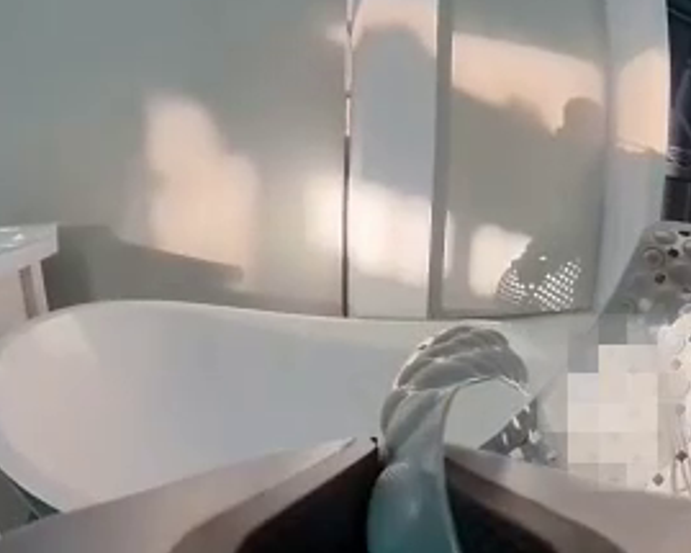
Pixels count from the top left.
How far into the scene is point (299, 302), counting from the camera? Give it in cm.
Depth: 117.6 centimetres.
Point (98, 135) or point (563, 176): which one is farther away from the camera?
Point (563, 176) is more distant.
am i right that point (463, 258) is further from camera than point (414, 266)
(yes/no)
yes
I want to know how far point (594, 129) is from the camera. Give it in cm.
Maybe 119.1 centimetres.
